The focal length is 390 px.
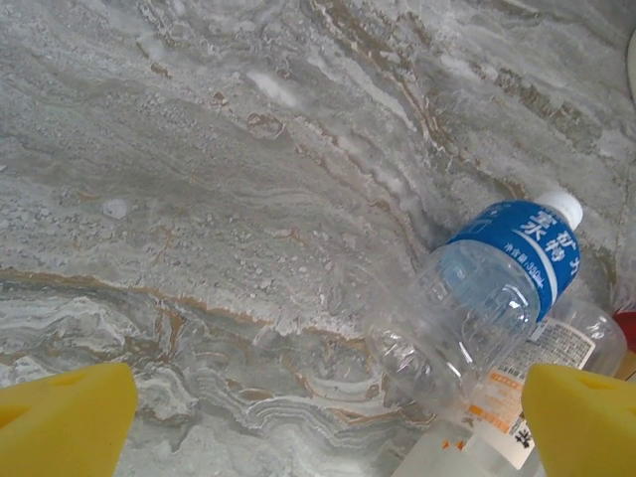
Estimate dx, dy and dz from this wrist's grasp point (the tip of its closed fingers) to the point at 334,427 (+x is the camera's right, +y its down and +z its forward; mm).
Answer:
(5, 64, 110)

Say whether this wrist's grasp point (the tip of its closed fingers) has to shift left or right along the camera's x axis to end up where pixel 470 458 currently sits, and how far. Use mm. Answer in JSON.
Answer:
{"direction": "right", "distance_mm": 66}

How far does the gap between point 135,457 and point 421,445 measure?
0.13 metres

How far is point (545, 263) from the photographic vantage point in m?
0.20

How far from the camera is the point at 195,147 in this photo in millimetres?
211

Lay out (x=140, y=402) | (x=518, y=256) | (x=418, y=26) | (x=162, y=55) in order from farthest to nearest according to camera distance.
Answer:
(x=418, y=26) > (x=162, y=55) > (x=518, y=256) > (x=140, y=402)

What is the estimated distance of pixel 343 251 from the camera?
0.750 ft

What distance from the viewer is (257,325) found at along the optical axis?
201mm

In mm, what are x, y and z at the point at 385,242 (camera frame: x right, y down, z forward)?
(38, 2, 240)

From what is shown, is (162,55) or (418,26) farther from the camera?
(418,26)

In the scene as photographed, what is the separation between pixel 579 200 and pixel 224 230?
286mm

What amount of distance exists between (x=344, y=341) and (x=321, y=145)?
0.12 metres

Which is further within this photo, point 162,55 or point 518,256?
point 162,55

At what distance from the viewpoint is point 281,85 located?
0.24 m

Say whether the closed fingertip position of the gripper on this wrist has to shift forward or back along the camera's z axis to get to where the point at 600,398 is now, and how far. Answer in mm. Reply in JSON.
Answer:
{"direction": "back", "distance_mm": 23}

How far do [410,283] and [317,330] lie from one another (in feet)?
0.21

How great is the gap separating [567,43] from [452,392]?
35.0 cm

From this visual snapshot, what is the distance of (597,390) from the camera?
7.4 cm

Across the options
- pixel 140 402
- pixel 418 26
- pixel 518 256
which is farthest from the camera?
pixel 418 26

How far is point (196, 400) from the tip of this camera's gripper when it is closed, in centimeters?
11.6

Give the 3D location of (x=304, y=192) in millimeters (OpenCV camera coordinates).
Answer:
(-11, -27, 228)

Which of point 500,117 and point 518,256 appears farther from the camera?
point 500,117

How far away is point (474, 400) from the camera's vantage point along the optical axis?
0.633 ft

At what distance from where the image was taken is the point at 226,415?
186 millimetres

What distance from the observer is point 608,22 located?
39.7cm

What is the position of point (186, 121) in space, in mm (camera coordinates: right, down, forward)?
(-75, -64, 212)

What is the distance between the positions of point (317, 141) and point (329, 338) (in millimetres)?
117
